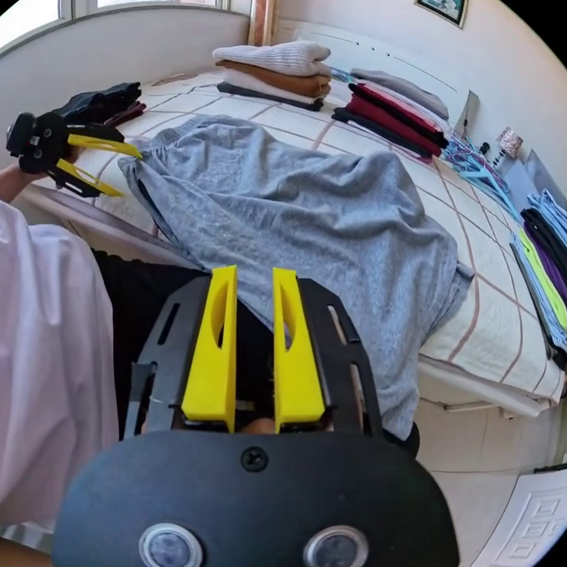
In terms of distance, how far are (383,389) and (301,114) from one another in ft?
2.226

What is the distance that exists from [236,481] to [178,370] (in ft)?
0.135

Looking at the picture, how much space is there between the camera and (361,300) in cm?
25.7

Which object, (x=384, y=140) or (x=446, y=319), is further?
(x=384, y=140)

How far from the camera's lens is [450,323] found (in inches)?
11.09

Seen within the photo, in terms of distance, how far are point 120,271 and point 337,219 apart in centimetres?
29.1

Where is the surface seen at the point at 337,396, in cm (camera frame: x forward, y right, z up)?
(6.3, 1.8, -3.6)

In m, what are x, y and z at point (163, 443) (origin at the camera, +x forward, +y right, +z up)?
(0.040, -0.030, -0.041)

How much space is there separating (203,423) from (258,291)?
189 millimetres

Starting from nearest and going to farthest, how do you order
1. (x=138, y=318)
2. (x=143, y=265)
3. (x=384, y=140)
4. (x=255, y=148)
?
1. (x=138, y=318)
2. (x=143, y=265)
3. (x=255, y=148)
4. (x=384, y=140)

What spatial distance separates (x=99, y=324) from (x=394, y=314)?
33.4 centimetres

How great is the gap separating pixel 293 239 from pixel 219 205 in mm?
117

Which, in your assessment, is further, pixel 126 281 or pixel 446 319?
pixel 446 319

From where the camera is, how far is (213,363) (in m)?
0.068

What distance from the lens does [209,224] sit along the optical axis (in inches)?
10.58

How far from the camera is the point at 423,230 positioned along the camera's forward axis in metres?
0.295

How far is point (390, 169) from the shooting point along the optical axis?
282mm

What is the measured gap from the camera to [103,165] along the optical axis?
1.012ft

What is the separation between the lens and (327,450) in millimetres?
45

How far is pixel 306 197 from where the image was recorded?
29.7 cm

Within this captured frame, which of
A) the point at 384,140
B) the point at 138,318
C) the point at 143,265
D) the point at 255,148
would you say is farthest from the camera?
the point at 384,140

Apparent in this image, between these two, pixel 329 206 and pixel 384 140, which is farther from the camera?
pixel 384 140

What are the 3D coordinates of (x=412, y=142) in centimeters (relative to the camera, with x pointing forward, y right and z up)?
(49.5, 38.2, 40.9)
